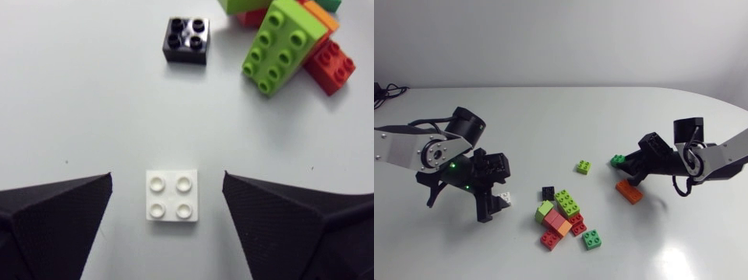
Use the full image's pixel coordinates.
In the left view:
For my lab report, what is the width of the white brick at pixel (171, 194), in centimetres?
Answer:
3.1 centimetres.
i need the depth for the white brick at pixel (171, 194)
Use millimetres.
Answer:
122 millimetres.
